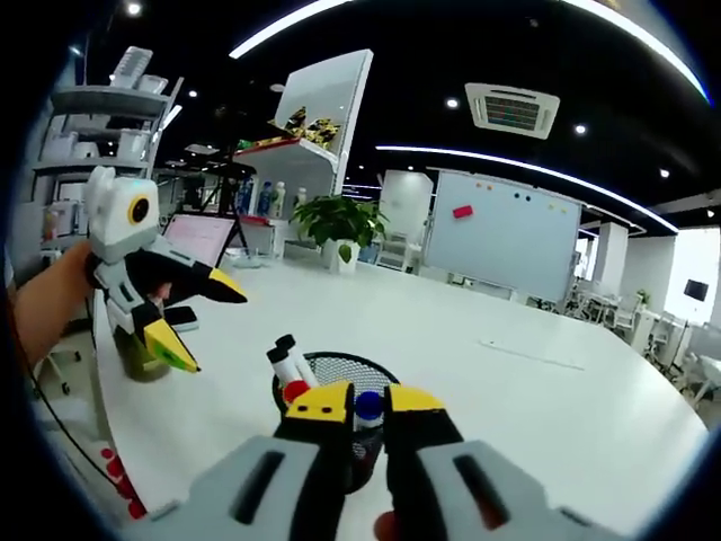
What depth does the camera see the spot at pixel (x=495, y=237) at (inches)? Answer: ~46.3 in
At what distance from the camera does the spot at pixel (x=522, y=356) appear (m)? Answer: ~0.412 m
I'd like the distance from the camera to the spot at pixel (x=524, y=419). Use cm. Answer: ~22.1 cm
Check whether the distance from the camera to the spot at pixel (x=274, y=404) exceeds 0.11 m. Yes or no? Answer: yes
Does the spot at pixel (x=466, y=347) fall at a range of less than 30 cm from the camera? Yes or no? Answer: no
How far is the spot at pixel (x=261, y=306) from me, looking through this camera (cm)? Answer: ~46.8 cm
